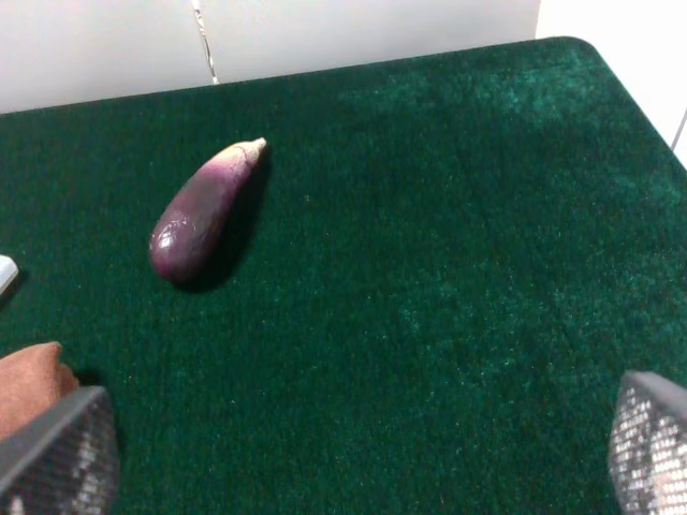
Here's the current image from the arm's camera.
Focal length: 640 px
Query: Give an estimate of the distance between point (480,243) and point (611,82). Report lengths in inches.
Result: 9.7 in
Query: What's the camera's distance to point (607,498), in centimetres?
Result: 36.5 cm
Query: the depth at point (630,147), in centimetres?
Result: 55.6 cm
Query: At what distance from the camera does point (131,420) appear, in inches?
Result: 16.5 in
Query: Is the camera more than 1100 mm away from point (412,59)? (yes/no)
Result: no
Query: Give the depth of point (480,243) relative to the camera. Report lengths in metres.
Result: 0.498 m
